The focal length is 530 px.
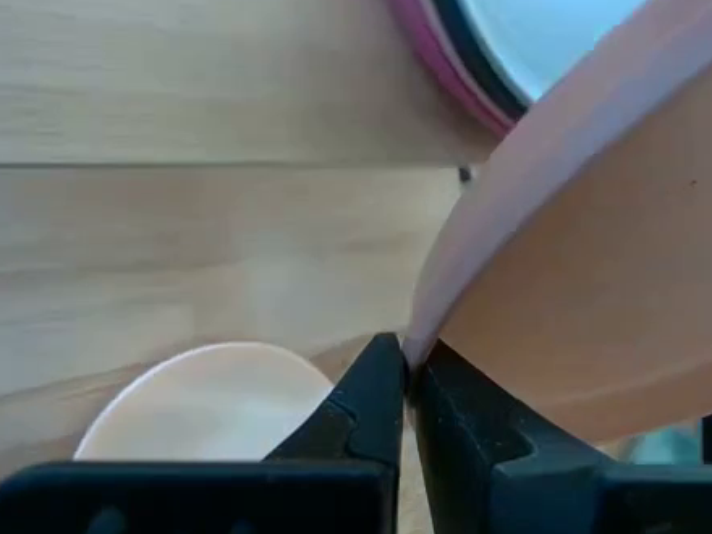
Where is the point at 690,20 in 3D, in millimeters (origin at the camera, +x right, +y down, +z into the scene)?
(42, -31, 65)

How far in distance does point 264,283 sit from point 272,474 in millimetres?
323

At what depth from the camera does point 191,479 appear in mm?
34

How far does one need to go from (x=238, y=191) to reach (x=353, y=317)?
12.6cm

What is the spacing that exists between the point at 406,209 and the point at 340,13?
0.22 m

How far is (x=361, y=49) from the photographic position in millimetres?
213

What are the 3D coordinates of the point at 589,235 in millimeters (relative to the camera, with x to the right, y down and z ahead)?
(58, -8, 128)

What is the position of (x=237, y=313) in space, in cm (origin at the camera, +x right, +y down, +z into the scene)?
(-7.7, 3.0, 34.3)

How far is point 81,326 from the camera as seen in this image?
0.29 meters

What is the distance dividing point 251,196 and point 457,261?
279mm

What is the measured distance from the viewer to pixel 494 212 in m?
0.08

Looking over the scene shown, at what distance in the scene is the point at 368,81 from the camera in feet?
0.71

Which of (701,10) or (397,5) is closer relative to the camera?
(701,10)

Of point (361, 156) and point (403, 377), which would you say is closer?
point (403, 377)

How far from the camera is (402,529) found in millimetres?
429

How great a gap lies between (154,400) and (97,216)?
11.2cm

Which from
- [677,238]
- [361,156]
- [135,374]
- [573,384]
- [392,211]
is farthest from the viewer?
[392,211]

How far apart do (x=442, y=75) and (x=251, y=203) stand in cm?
17.0

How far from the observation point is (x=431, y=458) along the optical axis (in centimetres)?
8.5

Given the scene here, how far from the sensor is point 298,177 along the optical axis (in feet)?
1.19

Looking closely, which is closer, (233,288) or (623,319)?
(623,319)

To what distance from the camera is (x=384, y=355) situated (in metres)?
0.09

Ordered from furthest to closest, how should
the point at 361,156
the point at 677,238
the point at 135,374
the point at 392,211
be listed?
the point at 392,211, the point at 135,374, the point at 361,156, the point at 677,238
